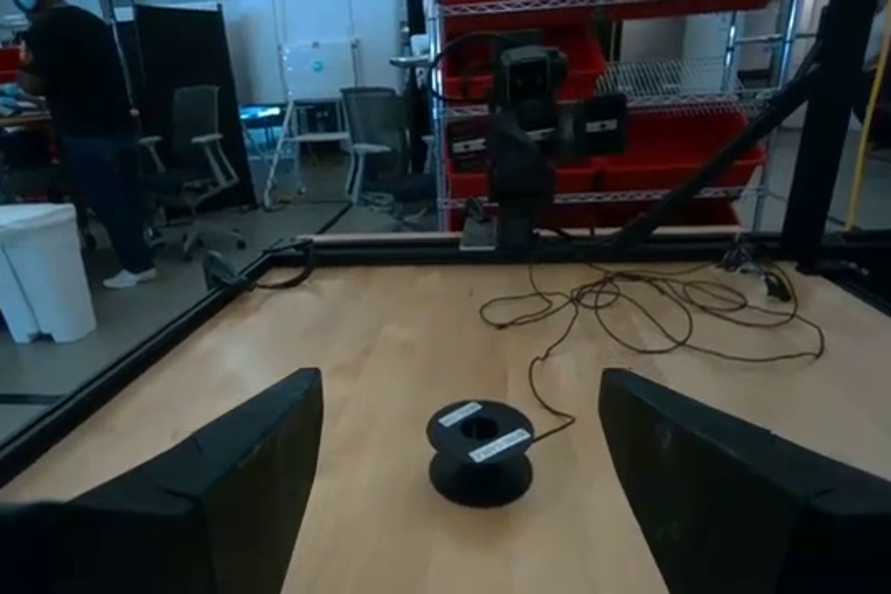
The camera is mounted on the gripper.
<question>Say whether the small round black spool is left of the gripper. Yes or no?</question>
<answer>no</answer>
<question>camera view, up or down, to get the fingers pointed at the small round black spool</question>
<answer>down</answer>
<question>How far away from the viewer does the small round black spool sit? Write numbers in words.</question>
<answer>thirty-four centimetres</answer>
